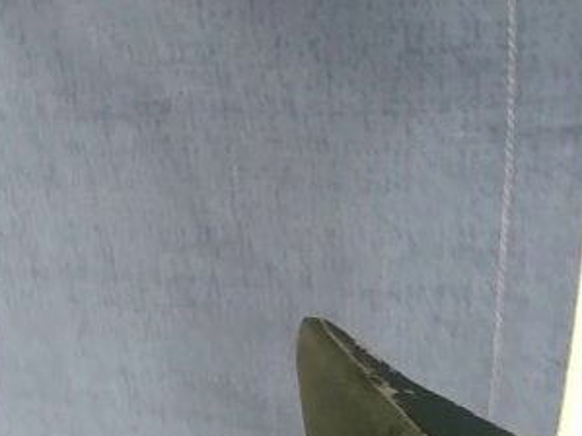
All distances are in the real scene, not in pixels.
> How much distance lies between the spot at pixel (347, 234) and the spot at pixel (464, 327), point to point?
1.8 inches
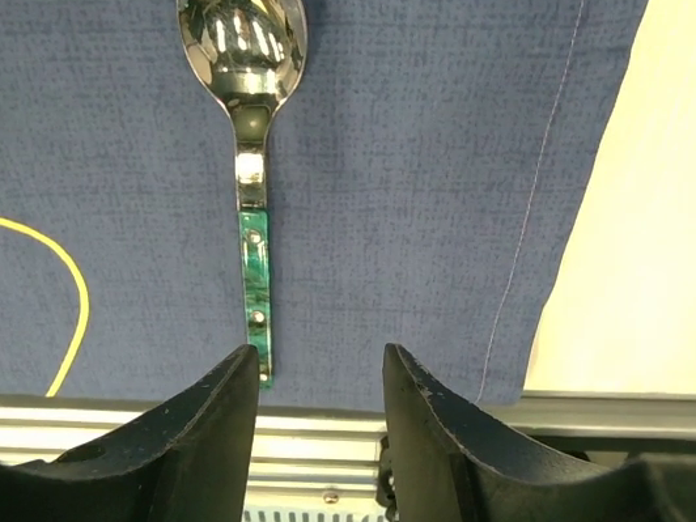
> How much distance lies between the spot at pixel (632, 33) and the spot at pixel (421, 134), point to point?
3.0 inches
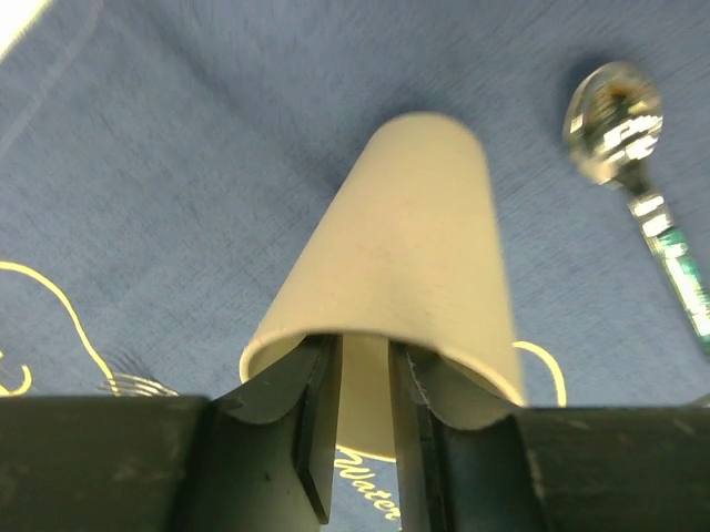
> How much distance lies between the spot at pixel (548, 318) and the spot at pixel (2, 133), point to point?
12.5 inches
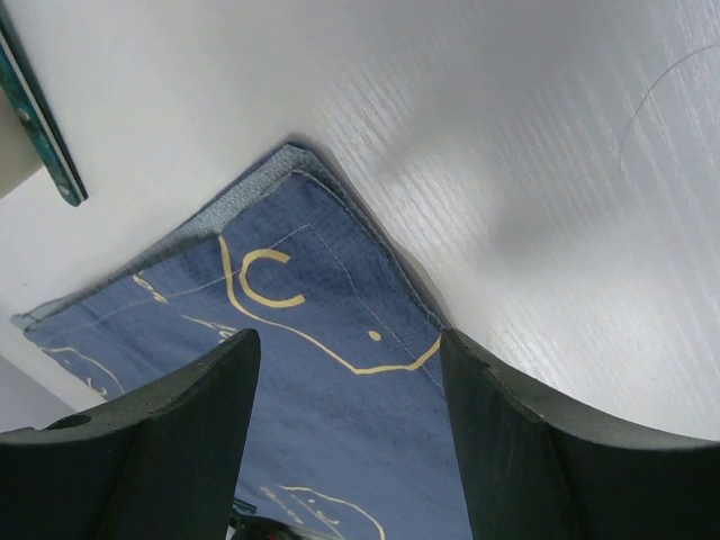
> How much distance lies between the spot at pixel (542, 473) and the spot at pixel (155, 393), point to point?
2.9 inches
